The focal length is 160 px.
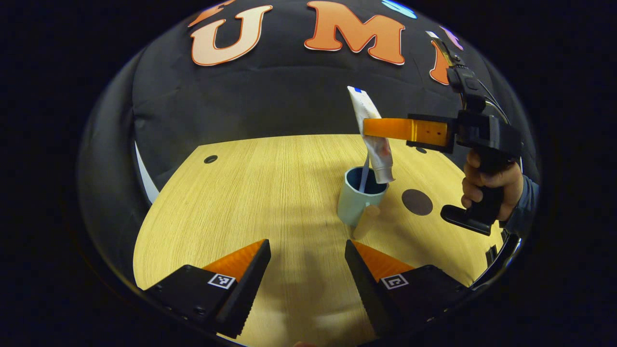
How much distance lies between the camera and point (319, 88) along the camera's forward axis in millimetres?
460

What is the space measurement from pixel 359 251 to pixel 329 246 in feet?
0.445

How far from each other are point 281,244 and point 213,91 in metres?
0.583

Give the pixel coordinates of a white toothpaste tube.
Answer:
(381, 152)

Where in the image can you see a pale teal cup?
(358,199)

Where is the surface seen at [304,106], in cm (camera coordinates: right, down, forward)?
(-1.0, -29.1, 51.4)

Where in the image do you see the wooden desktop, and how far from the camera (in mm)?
[270,183], 387 mm

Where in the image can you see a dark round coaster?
(417, 201)

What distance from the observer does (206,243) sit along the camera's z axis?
226 millimetres

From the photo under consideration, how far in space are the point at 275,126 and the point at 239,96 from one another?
7.78 inches

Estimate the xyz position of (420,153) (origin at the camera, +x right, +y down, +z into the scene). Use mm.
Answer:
(487, -116, 533)

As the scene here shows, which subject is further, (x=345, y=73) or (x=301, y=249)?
(x=345, y=73)

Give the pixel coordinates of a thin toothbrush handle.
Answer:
[366,169]

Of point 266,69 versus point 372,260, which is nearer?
point 372,260

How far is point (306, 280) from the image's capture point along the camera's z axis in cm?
18.7

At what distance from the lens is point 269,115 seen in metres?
0.525

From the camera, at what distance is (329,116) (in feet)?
1.813

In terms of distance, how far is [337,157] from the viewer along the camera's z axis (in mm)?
486

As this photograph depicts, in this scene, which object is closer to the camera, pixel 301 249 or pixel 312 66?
pixel 301 249

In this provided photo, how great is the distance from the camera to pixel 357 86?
45.3 cm

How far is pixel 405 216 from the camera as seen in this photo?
28.3 cm

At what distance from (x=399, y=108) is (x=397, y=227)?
1.872ft
